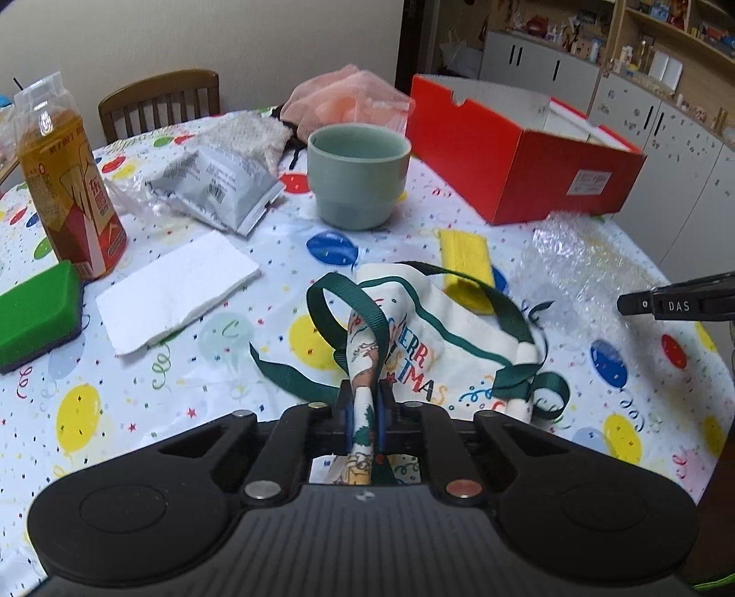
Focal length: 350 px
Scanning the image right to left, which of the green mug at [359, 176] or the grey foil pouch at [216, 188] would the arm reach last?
the grey foil pouch
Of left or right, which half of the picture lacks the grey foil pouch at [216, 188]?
right
